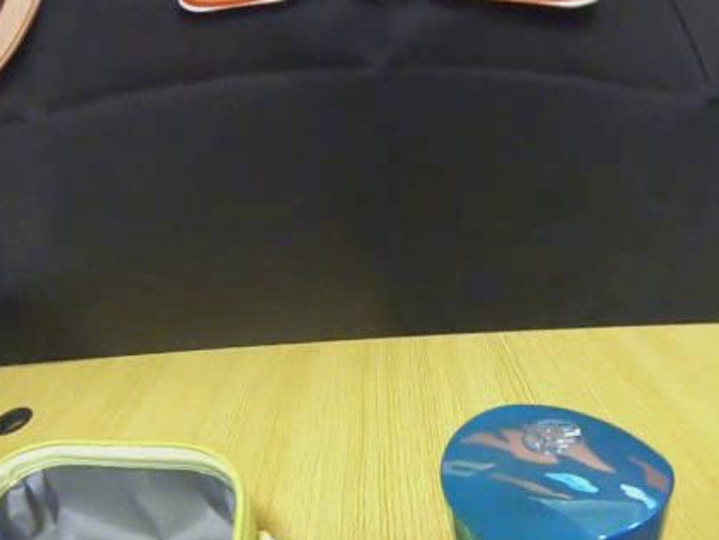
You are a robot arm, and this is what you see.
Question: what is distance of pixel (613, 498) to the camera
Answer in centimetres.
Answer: I'd say 7.1 cm.

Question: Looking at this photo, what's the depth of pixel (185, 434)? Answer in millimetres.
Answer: Looks like 456 mm.

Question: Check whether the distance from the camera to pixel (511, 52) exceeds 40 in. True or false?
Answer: False.

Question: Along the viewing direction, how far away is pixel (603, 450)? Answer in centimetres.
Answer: Approximately 8.1 cm.

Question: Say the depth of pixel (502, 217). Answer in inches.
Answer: Somewhere near 20.2 in.

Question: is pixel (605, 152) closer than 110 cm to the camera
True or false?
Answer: True.

